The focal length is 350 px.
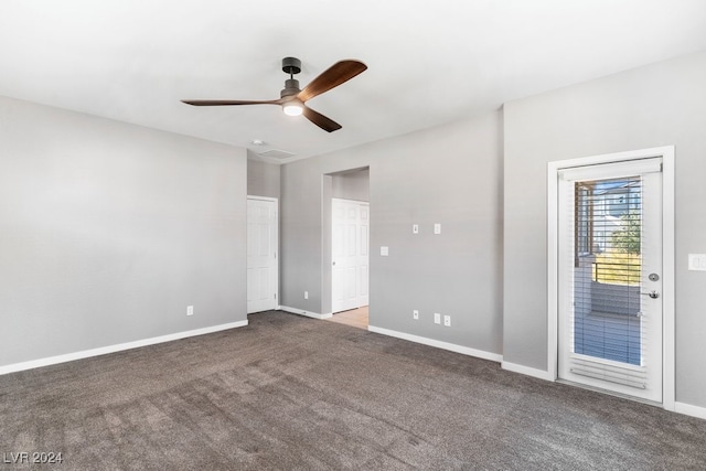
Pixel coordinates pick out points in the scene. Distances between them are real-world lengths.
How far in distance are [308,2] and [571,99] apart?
2497 mm

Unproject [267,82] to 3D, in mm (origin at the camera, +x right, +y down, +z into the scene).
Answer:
(-752, -1349, 3035)

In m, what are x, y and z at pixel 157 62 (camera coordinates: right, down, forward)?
(-1.54, -1.37, 2.72)

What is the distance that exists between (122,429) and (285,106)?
8.52ft

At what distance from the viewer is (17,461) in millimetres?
2057

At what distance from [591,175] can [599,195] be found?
0.62 ft

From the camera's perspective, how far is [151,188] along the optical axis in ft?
14.2

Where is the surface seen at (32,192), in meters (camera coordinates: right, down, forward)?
(-3.26, -0.44, 3.51)

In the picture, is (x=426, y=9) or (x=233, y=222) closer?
(x=426, y=9)

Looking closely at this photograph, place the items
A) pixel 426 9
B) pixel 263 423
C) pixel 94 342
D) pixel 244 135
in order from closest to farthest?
pixel 426 9, pixel 263 423, pixel 94 342, pixel 244 135

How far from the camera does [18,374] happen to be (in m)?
3.33

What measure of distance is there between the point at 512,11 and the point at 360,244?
4661mm

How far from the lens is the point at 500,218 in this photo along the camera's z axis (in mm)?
3746

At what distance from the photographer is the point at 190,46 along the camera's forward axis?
250 centimetres

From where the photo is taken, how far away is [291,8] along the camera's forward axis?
2.09m

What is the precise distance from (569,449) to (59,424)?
11.4ft

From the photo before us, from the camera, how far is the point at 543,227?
129 inches

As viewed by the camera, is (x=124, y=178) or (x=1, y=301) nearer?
(x=1, y=301)

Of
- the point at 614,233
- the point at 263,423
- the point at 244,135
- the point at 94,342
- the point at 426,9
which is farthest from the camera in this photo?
the point at 244,135

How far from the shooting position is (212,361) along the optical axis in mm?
3729

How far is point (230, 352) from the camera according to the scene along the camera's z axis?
401 cm

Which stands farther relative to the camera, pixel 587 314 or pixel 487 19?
pixel 587 314

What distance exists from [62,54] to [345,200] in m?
4.14
